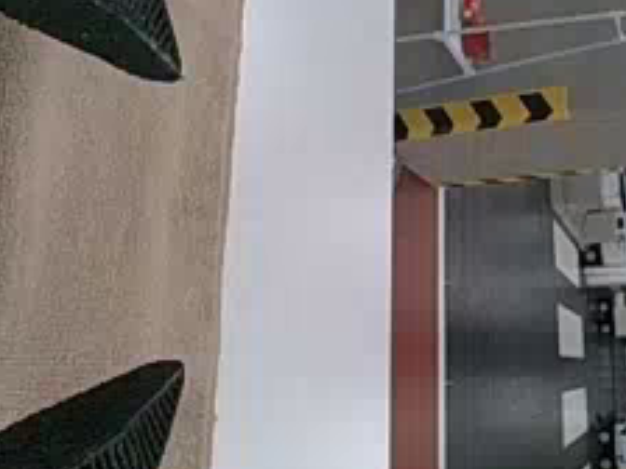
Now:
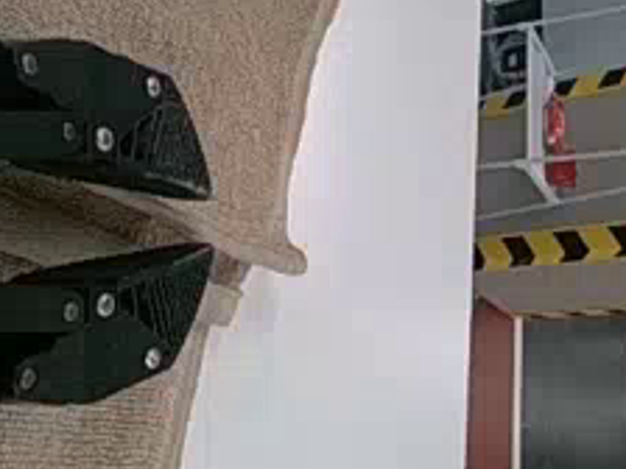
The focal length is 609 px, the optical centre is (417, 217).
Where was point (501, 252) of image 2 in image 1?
[422, 122]
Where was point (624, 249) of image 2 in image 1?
[533, 116]
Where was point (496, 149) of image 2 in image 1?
[416, 23]
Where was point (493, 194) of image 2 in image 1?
[414, 65]
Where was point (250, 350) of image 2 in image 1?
[259, 91]
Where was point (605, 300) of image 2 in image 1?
[517, 166]
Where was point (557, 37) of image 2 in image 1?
out of view
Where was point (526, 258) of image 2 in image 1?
[446, 126]
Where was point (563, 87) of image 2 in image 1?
out of view
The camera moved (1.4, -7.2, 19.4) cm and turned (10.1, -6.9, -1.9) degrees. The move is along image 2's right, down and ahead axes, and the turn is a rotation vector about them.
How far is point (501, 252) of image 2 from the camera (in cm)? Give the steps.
In image 1: (422, 122)
Lens distortion: small
With the camera's turn undone = (422, 122) rotated by (-10.1, 6.9, 1.9) degrees = (497, 231)
Disparity in y = 231 − 252 = -21 px
Pixels from centre = 231 − 217 = 14 px
Depth = (focal length × move down − pixels from centre × move ahead) ÷ disparity = (609 × (-7.2) − 14 × 19.4) ÷ (-21) = (-4384.8 − 271.6) ÷ (-21) = -4656.4 ÷ (-21) = 221.7 cm
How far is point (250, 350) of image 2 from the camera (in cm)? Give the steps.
In image 1: (259, 91)
Lens distortion: small
With the camera's turn undone = (259, 91) rotated by (-10.1, 6.9, 1.9) degrees = (340, 198)
Disparity in y = 198 − 350 = -152 px
Pixels from centre = 198 − 217 = -19 px
Depth = (focal length × move down − pixels from centre × move ahead) ÷ disparity = (609 × (-7.2) − (-19) × 19.4) ÷ (-152) = (-4384.8 − (-368.6)) ÷ (-152) = -4016.2 ÷ (-152) = 26.4 cm
